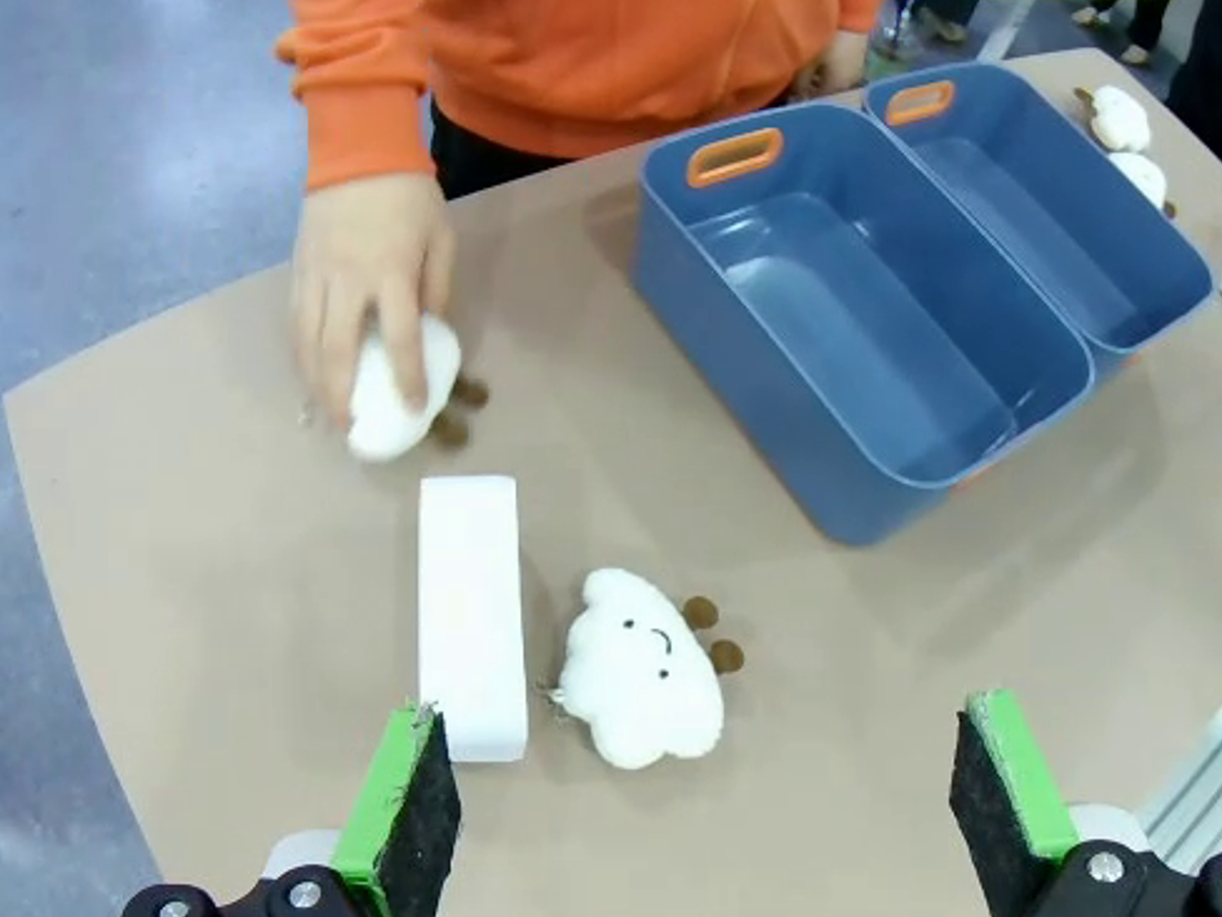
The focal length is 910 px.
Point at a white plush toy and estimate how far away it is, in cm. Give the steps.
Pixel: (639, 680)
Opposite edges: (580, 616), (703, 752)
Apparent size = sqrt((703 - 580)^2 + (752 - 616)^2) = 183 px
Physical size: about 9.2 cm
Depth = focal length * physical size / apparent size = 910 * 9.2 / 183 = 45.7 cm
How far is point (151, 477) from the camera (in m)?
0.463
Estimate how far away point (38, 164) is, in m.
1.585
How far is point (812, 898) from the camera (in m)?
0.442
